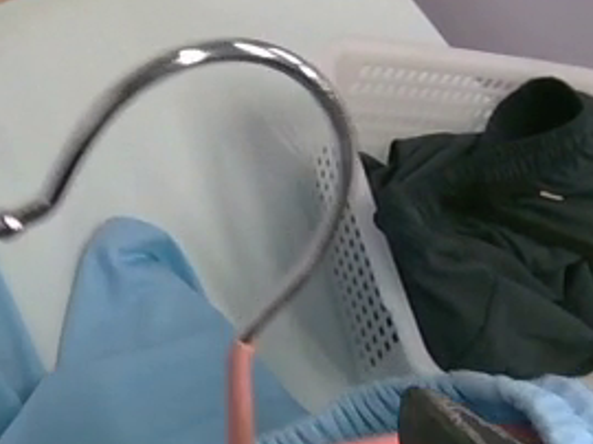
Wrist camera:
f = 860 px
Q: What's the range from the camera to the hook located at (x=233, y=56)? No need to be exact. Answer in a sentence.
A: The hook located at (x=233, y=56) has a depth from the camera of 70 centimeters.
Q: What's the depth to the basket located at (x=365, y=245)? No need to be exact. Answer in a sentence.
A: The basket located at (x=365, y=245) has a depth from the camera of 53 centimeters.
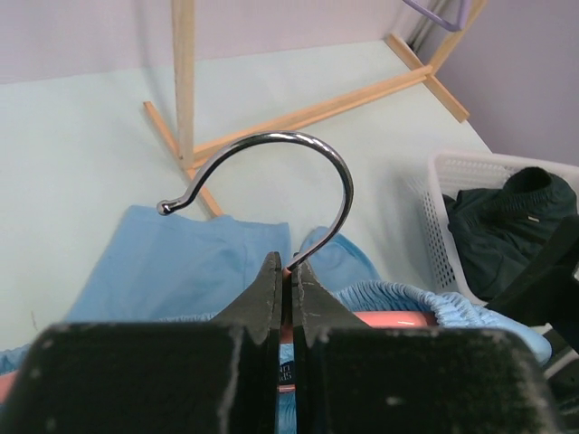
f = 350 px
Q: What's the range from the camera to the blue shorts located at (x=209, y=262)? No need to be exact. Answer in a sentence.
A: The blue shorts located at (x=209, y=262) has a depth from the camera of 50 centimeters.
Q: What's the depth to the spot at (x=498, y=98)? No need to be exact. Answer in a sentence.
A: The spot at (x=498, y=98) has a depth from the camera of 77 centimeters.
